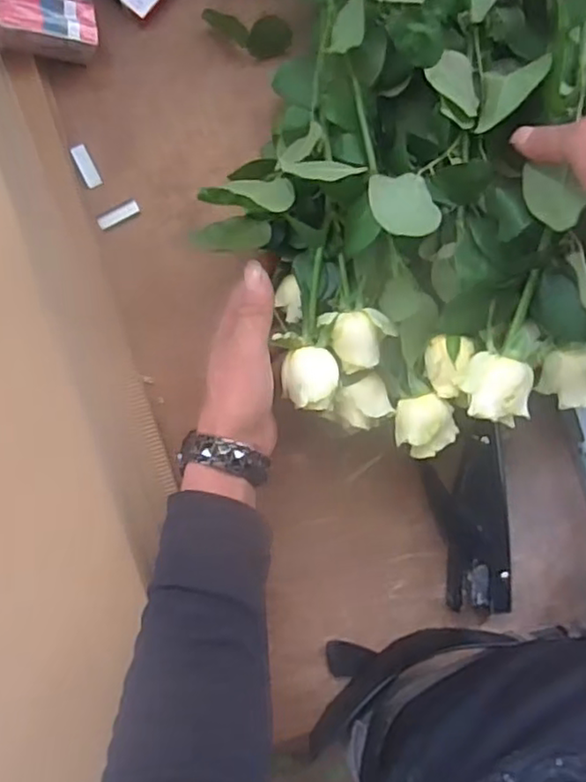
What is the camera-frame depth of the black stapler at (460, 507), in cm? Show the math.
Opposite edges: (467, 424), (491, 616)
Real size across the line of sight ≈ 16.1 cm
Size in pixels = √((491 - 467)² + (616 - 424)²) = 193 px
Focal length ≈ 650 px
Depth = focal length × real size / size in pixels = 650 × 16.1 / 193 = 54.2 cm
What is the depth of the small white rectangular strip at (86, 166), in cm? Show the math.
Opposite edges: (75, 145), (96, 188)
Real size across the line of sight ≈ 4.0 cm
Size in pixels = √((96 - 75)² + (188 - 145)²) = 48 px
Depth = focal length × real size / size in pixels = 650 × 4.0 / 48 = 54.2 cm
